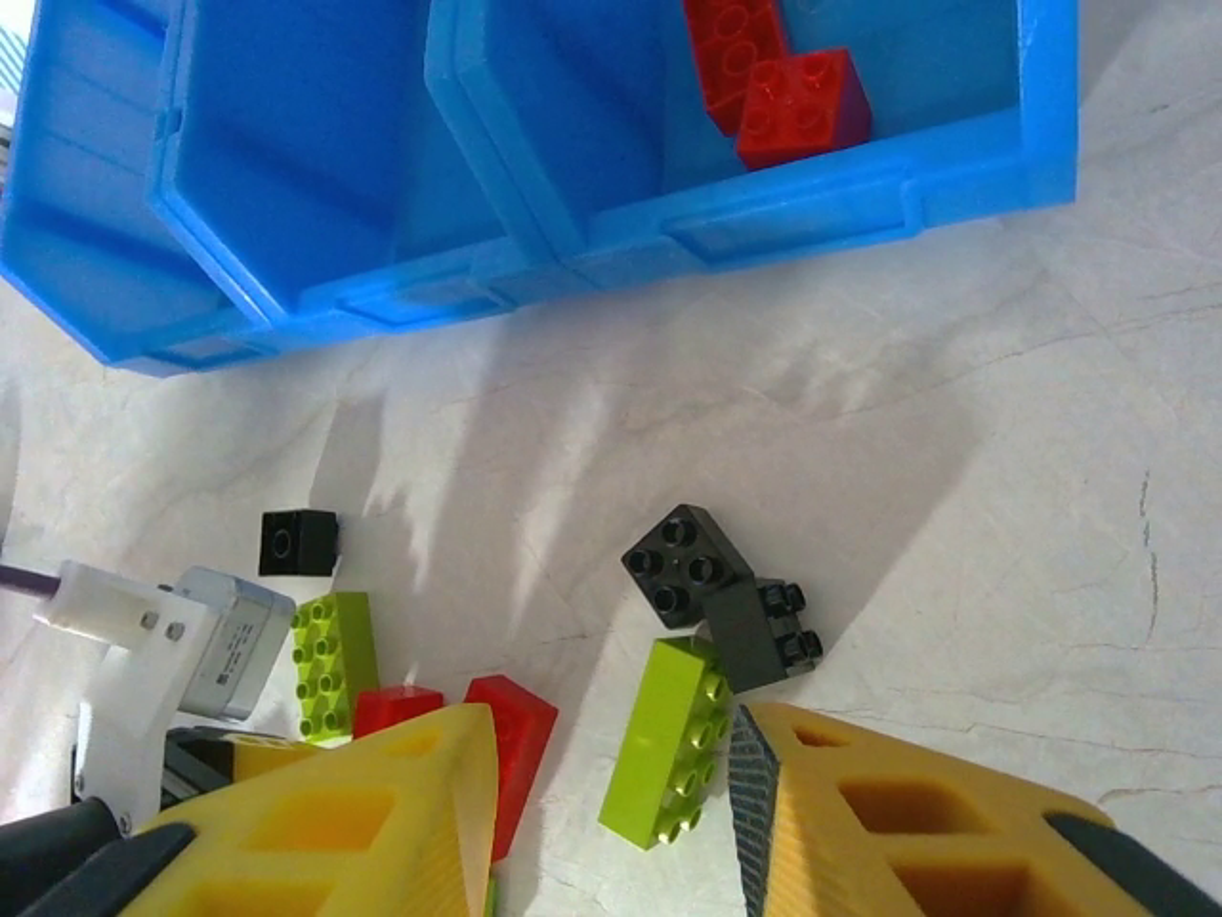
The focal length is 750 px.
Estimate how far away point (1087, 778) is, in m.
0.204
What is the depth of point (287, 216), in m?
0.323
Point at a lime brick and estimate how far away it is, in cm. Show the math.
Pixel: (680, 721)
Opposite edges: (626, 729), (713, 757)
Span in pixels = sqrt((713 - 626)^2 + (757 - 729)^2) = 91 px
Physical span: about 3.1 cm
Depth = focal length * physical span / span in pixels = 750 * 3.1 / 91 = 25.5 cm
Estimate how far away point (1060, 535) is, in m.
0.216
